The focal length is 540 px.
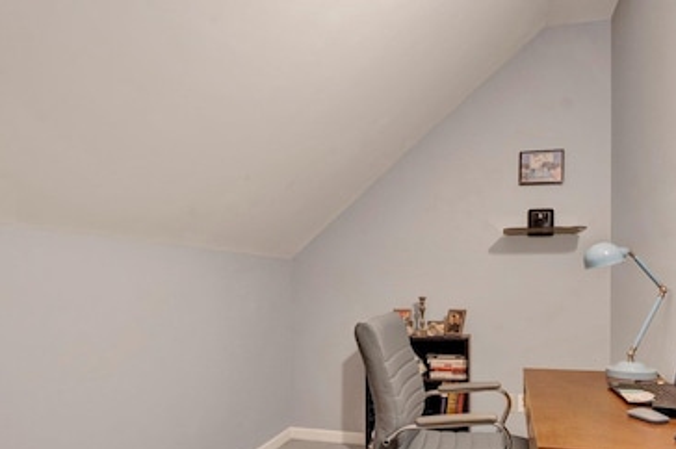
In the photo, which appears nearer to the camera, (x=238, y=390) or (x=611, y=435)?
(x=611, y=435)

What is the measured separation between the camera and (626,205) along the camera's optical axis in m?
3.24

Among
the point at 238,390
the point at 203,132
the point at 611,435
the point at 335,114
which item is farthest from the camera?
the point at 238,390

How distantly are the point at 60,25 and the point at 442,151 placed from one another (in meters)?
2.97

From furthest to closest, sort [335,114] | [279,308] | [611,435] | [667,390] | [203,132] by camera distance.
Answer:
[279,308], [335,114], [203,132], [667,390], [611,435]

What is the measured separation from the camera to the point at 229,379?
3345 mm

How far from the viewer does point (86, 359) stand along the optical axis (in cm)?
226

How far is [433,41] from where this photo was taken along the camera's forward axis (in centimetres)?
301

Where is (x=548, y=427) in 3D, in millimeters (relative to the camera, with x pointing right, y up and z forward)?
(614, -591, 1498)

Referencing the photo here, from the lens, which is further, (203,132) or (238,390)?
(238,390)

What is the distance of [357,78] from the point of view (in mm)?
2744

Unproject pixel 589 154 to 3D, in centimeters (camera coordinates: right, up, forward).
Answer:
(174, 47, 378)

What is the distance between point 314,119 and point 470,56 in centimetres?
133

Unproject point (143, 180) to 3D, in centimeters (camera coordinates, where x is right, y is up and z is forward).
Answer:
(-78, 17, 226)

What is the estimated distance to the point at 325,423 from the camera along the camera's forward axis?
4.09 meters

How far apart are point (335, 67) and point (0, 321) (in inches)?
66.1

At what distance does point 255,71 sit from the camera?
2181 millimetres

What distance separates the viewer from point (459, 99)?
3.99m

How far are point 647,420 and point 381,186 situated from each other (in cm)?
281

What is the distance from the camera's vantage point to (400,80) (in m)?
3.09

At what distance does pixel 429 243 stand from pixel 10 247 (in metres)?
2.75

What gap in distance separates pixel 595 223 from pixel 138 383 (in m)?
3.06

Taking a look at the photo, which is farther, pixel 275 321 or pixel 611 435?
pixel 275 321
